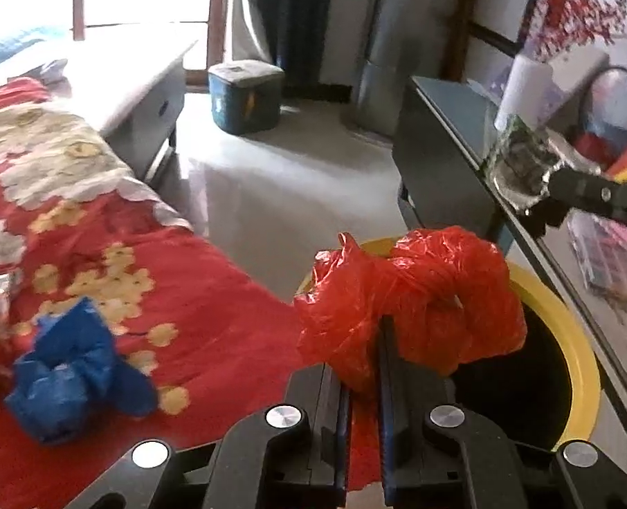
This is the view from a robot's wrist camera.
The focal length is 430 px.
(1) How long would a straight line from the red bag near (415, 302) to the crumpled wrapper near (519, 168) be?
a. 5.5 inches
b. 3.4 inches
Solution: a.
(2) Which is farther from the spot the photo was taken from, the blue bag near (72, 371) or the crumpled wrapper near (519, 168)?
a. the blue bag
b. the crumpled wrapper
Solution: b.
(3) how far away is point (353, 314) from the camera in this shot
a. 4.3 inches
b. 1.5 inches
c. 2.5 inches
d. 7.4 inches
Solution: a.
(4) Between the yellow bin near (585, 348) and the red quilt near (221, 292), which is nearer the lens?
a. the yellow bin
b. the red quilt
Solution: b.
(5) For my depth test, please say which of point (135, 110) and the red bag near (415, 302) is the farther object.
a. the red bag near (415, 302)
b. point (135, 110)
Solution: b.
